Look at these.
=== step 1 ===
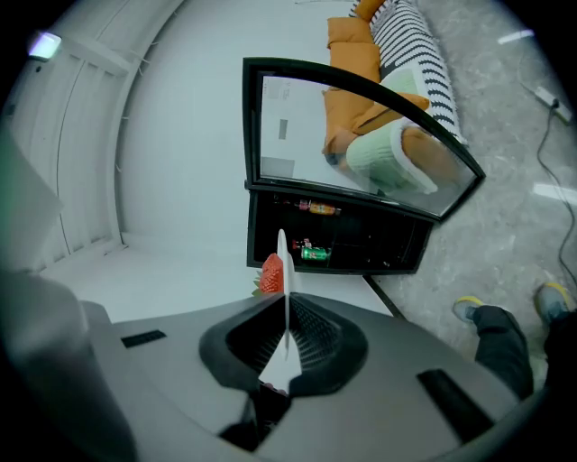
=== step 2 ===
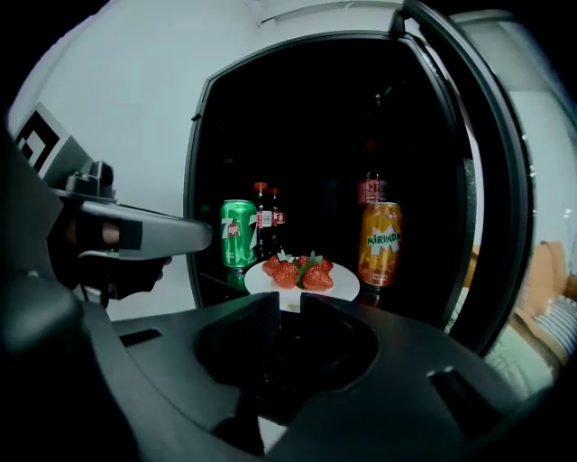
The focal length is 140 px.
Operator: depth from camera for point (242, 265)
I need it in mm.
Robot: 205 millimetres.
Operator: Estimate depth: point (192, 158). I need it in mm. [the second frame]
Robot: 172 millimetres.
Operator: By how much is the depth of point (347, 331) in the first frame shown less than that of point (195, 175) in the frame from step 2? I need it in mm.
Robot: 123 millimetres.
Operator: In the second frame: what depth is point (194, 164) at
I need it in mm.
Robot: 173 millimetres.
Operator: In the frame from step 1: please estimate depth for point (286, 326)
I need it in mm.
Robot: 101 millimetres.
